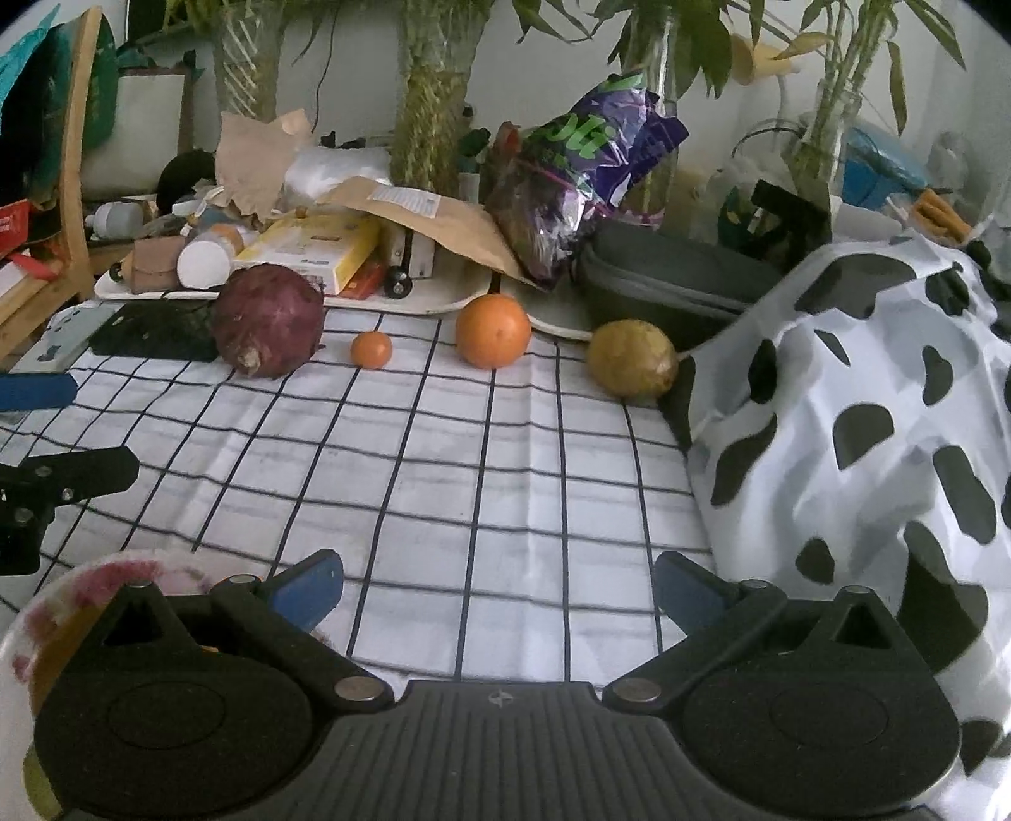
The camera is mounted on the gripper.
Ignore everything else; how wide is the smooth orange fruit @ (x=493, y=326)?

0.05 m.

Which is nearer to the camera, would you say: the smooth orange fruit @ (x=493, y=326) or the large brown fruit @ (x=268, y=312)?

The large brown fruit.

